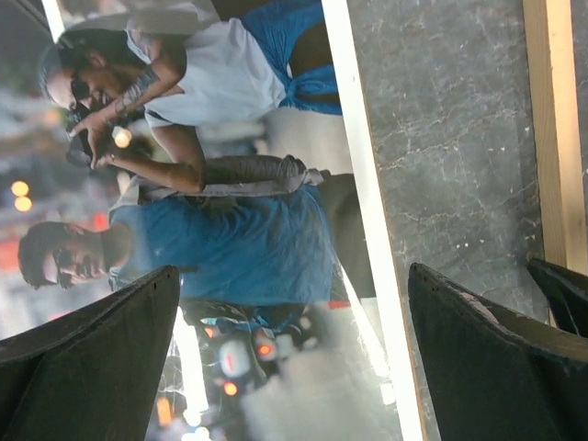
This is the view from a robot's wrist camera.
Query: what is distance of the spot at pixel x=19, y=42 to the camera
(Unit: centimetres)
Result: 21.8
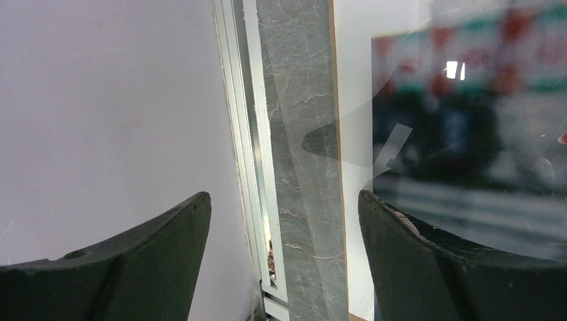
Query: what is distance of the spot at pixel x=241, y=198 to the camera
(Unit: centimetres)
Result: 29.2
